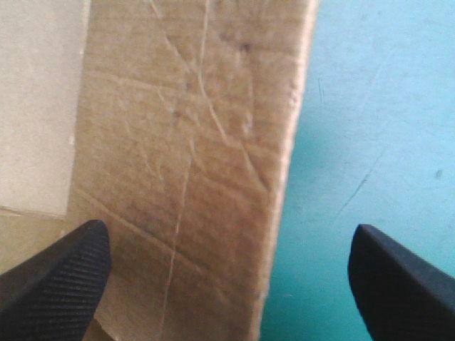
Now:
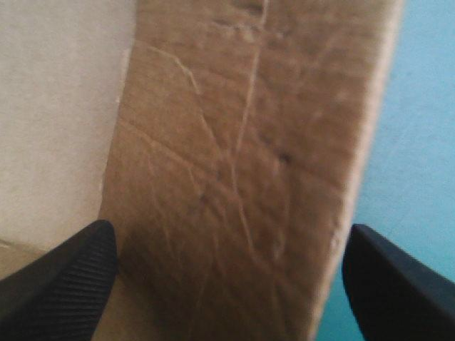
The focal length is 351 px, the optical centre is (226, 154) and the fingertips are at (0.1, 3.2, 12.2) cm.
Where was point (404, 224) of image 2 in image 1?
[383, 160]
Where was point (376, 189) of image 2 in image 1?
[355, 129]
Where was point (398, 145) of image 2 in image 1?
[373, 85]
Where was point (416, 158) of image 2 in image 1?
[391, 96]
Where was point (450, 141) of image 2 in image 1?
[422, 76]
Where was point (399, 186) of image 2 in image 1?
[377, 125]
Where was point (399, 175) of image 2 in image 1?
[376, 114]
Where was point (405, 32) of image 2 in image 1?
out of view
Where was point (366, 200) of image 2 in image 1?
[346, 141]
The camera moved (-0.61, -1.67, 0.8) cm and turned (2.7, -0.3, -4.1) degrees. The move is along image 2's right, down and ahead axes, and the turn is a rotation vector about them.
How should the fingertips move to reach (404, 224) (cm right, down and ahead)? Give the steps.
Match in image 1: (383, 160)
Lens distortion: small
Without the rotation = (383, 160) rotated by (-2.7, 0.3, 4.1) degrees = (384, 188)
Shift in y = 188 - 224 = -36 px
Pixels from centre = 188 - 154 = 34 px
Depth = (focal length * move down - pixels from centre * move ahead) / shift = (351 * (-1.67) - 34 * 0.8) / (-36) = (-586.17 - 27.2) / (-36) = -613.37 / (-36) = 17.0 cm
Right of the camera ≈ 8.5 cm
Down from the camera ≈ 3.3 cm
From the fingertips = (right, down, depth) - fingertips = (8.5, 3.3, 17.0) - (0.1, 3.2, 12.2) = (8.4, 0.1, 4.8) cm
Would the fingertips close on that exact spot? no
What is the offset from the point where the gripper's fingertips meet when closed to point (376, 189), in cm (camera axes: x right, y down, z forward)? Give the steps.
Match in image 1: (355, 129)
Lens distortion: small
Without the rotation = (355, 129) rotated by (-2.7, 0.3, 4.1) degrees = (358, 155)
Shift in y = 155 - 189 = -34 px
Pixels from centre = 155 - 154 = 1 px
Depth = (focal length * move down - pixels from centre * move ahead) / shift = (351 * (-1.67) - 1 * 0.8) / (-34) = (-586.17 - 0.8) / (-34) = -586.97 / (-34) = 17.3 cm
Right of the camera = (x - centre x) * depth / focal length = (376 - 226) * 17.3 / 351 = 7.4 cm
Down from the camera = (y - centre y) * depth / focal length = (189 - 154) * 17.3 / 351 = 1.7 cm
From the fingertips = (right, down, depth) - fingertips = (7.4, 1.7, 17.3) - (0.1, 3.2, 12.2) = (7.3, -1.5, 5.1) cm
Would the fingertips close on that exact spot? no
